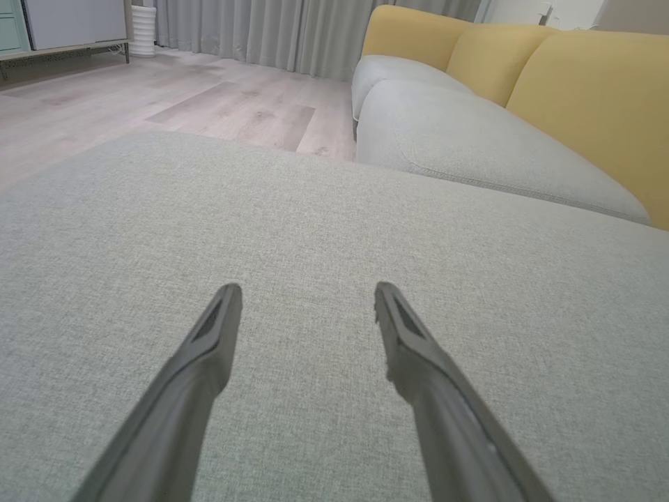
Q1. Could you estimate how far pixel (323, 42) is from the camera? I need it in cm. Leave out the unit.
A1. 333.1

Q2. Is it pixel (613, 392) or pixel (179, 68) that's closer to the camera?
A2. pixel (613, 392)

Q3. how far between pixel (613, 392) and pixel (323, 42)
I need it in cm. Leave out the unit.
A3. 375.6

Q4. Is pixel (40, 282) set back farther from the camera than pixel (35, 358)? Answer yes or no.
A4. yes

